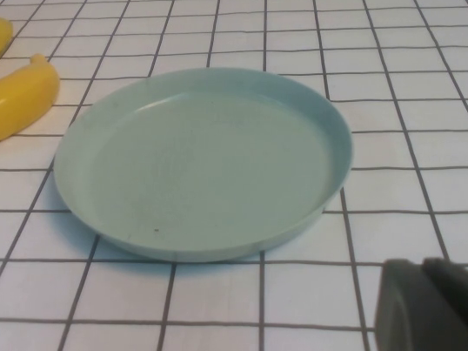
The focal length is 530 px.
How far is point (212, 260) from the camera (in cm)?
29.9
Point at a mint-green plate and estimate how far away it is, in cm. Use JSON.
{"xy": [199, 165], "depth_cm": 36.9}
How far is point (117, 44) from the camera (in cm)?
52.6
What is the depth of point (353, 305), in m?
0.28
